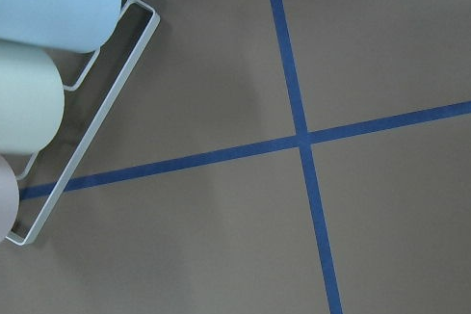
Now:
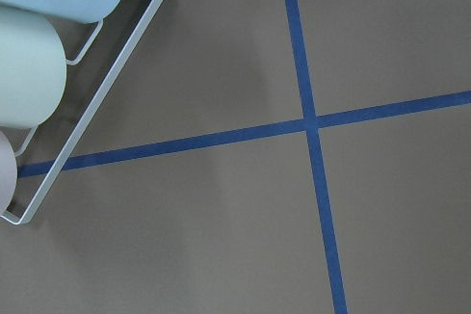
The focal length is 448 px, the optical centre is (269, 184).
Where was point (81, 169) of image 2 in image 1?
[82, 189]
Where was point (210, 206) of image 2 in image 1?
[207, 223]
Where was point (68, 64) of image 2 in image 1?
[67, 90]
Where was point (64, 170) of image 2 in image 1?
[65, 191]
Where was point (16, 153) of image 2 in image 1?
[19, 177]
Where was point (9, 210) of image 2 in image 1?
[13, 231]
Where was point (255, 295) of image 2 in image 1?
[254, 308]
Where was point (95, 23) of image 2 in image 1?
[92, 52]
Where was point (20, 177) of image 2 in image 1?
[23, 199]
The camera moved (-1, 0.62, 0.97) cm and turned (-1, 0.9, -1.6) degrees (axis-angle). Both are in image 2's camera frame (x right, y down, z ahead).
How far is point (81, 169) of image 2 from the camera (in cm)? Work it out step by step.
Same point in image 1: (82, 189)
Lens distortion: small
With the camera's turn undone = (82, 189) rotated by (1, -0.9, 1.6) degrees = (74, 176)
Parallax in x = 74 - 81 = -7 px, too small to triangulate
Estimated depth ≈ 36.9 cm
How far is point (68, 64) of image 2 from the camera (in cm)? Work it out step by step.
Same point in image 1: (67, 90)
Lens distortion: small
With the camera's turn undone = (67, 90) rotated by (1, -0.9, 1.6) degrees = (61, 75)
Parallax in y = 75 - 64 = 11 px
Pixels from centre = 75 - 184 = -109 px
Depth = (focal length · move down - pixels from centre · move ahead) / parallax = (448 · 0.62 - (-109) · 0.97) / 11 = (277.76 - (-105.73)) / 11 = 383.49 / 11 = 34.9 cm
